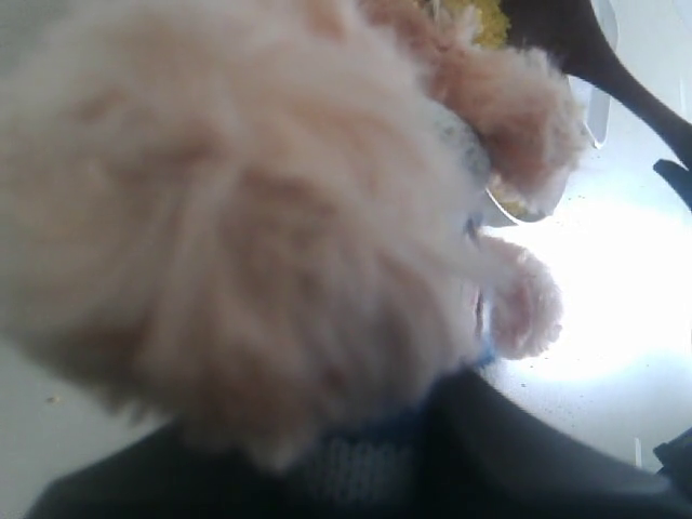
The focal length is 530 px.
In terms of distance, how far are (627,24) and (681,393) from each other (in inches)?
18.99

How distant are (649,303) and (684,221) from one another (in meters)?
0.249

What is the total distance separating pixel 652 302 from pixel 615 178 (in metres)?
0.167

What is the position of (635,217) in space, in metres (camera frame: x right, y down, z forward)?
(0.341, -0.021, 0.629)

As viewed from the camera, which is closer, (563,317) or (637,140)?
(563,317)

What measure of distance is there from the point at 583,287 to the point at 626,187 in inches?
7.51

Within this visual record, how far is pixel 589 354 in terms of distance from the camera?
0.489 m

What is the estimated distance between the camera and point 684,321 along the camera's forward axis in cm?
74.7

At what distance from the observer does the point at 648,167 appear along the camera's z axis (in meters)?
0.695

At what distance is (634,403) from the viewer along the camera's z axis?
1.839 ft

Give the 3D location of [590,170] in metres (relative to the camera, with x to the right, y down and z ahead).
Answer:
(0.249, -0.066, 0.540)

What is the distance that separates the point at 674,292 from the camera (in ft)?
2.379

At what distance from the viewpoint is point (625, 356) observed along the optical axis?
1.822 ft

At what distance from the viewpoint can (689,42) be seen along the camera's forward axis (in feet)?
3.192

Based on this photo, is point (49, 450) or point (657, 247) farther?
point (657, 247)

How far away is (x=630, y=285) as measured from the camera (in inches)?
23.36

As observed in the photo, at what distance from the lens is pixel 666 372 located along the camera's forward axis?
657mm

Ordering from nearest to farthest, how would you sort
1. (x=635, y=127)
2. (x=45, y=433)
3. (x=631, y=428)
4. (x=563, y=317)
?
(x=45, y=433), (x=563, y=317), (x=631, y=428), (x=635, y=127)

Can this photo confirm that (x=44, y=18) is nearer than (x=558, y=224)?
Yes

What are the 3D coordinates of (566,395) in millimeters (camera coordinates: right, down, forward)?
(184, 132, 444)

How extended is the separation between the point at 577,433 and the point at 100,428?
0.406 meters

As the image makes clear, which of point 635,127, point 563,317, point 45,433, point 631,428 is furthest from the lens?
point 635,127
